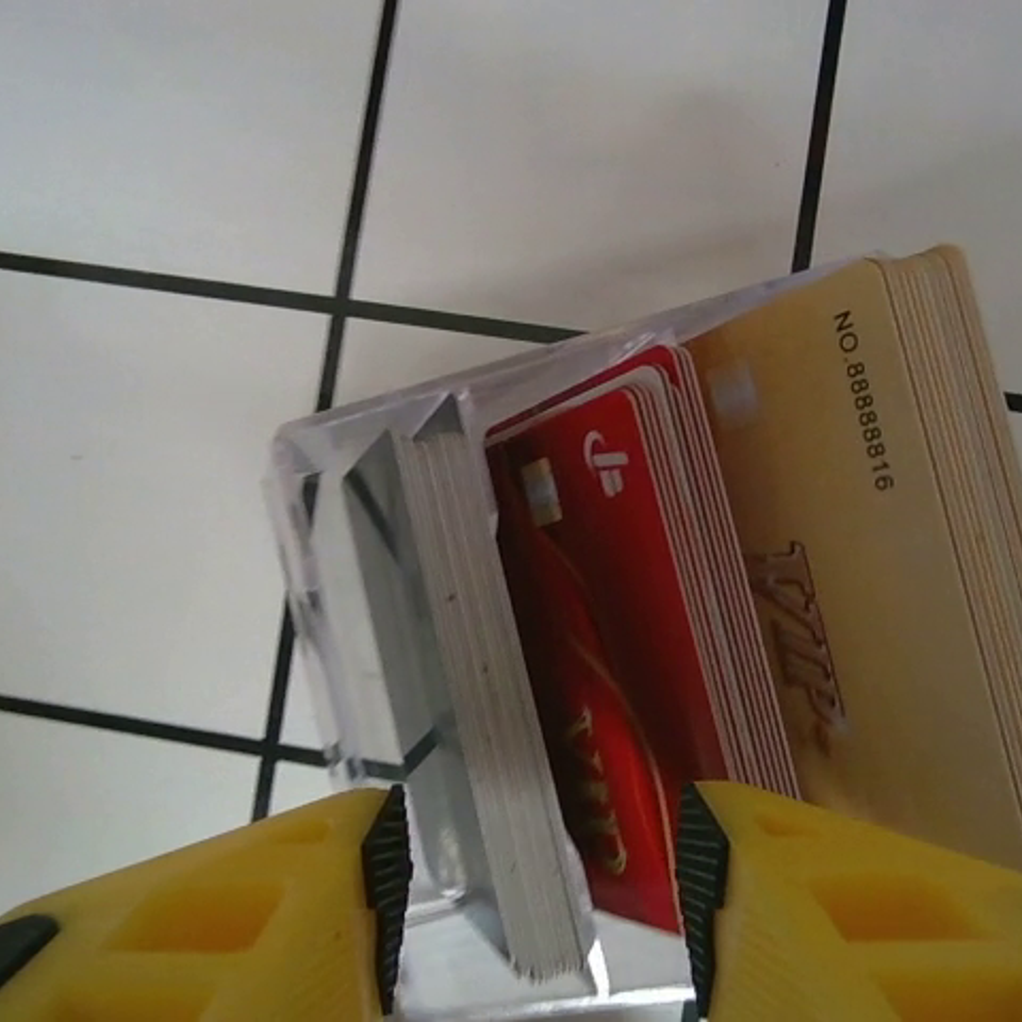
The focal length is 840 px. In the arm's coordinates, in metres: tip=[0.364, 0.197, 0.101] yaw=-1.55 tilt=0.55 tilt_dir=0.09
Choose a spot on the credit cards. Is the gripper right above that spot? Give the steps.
Credit cards: at (599, 641)
Where the gripper would land: (549, 767)
Error right in the picture ≈ 0.008 m
Error up in the picture ≈ 0.018 m
Picture right, in the arm's axes = (cos(yaw), sin(yaw)) = (cos(-1.55), sin(-1.55)) = (0.021, -1.000)
Picture up, in the arm's axes = (-sin(yaw), cos(yaw)) = (1.000, 0.021)
Move = error right * picture right + error up * picture up = 0.008 * (0.021, -1.000) + 0.018 * (1.000, 0.021) = (0.018, -0.008) m
Goal = tip + move = (0.364, 0.197) + (0.018, -0.008) = (0.382, 0.189) m
Length of the move = sqrt(0.018^2 + (-0.008)^2) = 0.01970 m
Lined up (within 0.02 m)? 0.01970 < 0.02, so yes
